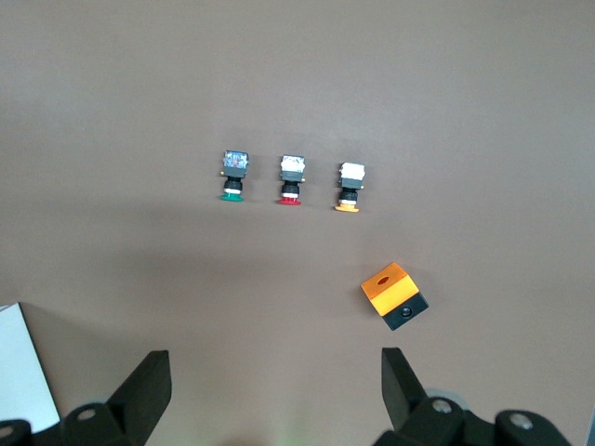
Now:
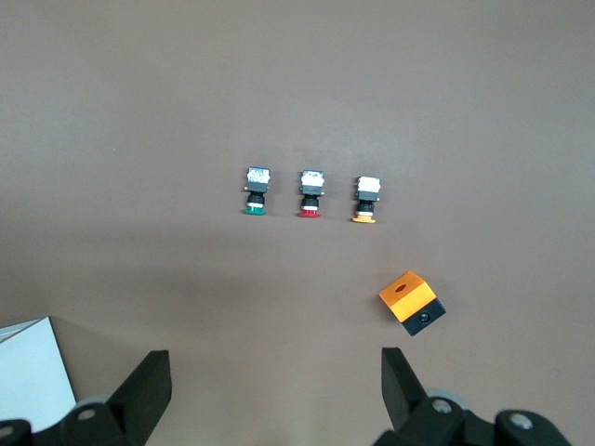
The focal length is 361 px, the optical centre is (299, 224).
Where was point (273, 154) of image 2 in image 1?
[252, 137]
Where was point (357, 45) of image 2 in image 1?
[343, 21]
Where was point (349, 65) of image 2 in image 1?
[334, 42]
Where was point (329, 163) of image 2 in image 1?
[311, 148]
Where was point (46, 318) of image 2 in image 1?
[15, 304]
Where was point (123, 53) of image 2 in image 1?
[90, 24]
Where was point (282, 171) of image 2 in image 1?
[261, 155]
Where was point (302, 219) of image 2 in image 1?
[282, 207]
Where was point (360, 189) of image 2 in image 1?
[343, 176]
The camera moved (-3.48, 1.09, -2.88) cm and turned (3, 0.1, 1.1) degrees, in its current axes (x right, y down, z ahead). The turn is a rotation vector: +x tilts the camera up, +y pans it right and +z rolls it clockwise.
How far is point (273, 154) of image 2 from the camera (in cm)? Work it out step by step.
Same point in image 1: (252, 137)
Lens distortion: small
Without the rotation = (252, 137) rotated by (-3, -0.1, -1.1) degrees = (250, 158)
Shift in x = 250 - 273 = -23 px
Pixels from centre = 250 - 299 = -49 px
Depth = (focal length * move right - pixels from centre * move ahead) / shift = (361 * (-3.48) - (-49) * (-2.88)) / (-23) = (-1256.28 - 141.12) / (-23) = -1397.4 / (-23) = 60.8 cm
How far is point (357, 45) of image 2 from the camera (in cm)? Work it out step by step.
Same point in image 1: (343, 21)
Lens distortion: small
Without the rotation = (343, 21) rotated by (-3, -0.1, -1.1) degrees = (338, 44)
Shift in x = 338 - 357 = -19 px
Pixels from centre = 338 - 299 = 39 px
Depth = (focal length * move right - pixels from centre * move ahead) / shift = (361 * (-3.48) - 39 * (-2.88)) / (-19) = (-1256.28 - (-112.32)) / (-19) = -1143.96 / (-19) = 60.2 cm
